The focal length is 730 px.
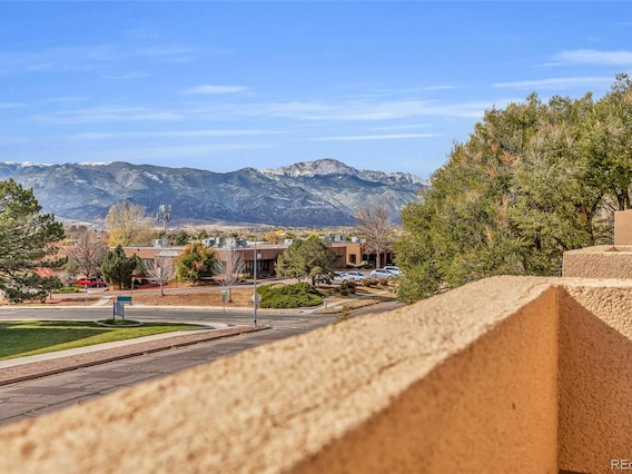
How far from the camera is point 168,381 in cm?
206

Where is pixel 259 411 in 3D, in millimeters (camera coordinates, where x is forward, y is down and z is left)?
(1821, 432, 139)

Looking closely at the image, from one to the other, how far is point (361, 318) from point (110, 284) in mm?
74043

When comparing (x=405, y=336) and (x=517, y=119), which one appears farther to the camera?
(x=517, y=119)

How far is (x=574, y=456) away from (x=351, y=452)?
3473mm

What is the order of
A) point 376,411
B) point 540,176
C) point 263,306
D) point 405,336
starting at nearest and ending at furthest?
point 376,411, point 405,336, point 540,176, point 263,306

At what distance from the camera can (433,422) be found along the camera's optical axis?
2171 mm

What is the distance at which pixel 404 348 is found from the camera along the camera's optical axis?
242 cm

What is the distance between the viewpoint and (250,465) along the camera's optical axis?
60.2 inches

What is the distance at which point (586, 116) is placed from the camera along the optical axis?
30.7m

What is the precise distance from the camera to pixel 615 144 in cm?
2528

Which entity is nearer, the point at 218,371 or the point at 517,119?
the point at 218,371

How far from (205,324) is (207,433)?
149 feet

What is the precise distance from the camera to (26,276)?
151 feet

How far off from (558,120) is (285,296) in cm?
3054

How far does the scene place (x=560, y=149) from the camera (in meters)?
26.3

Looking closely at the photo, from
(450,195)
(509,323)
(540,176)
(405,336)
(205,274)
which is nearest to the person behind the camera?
(405,336)

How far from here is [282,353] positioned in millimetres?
2336

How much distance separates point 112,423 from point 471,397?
1284mm

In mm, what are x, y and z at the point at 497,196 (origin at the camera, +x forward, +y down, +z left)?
(28894, -1605, -7192)

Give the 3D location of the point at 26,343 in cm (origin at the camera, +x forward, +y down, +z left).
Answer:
(3754, 541, 1474)

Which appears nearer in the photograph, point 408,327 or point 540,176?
point 408,327

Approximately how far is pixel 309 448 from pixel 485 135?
3343 centimetres
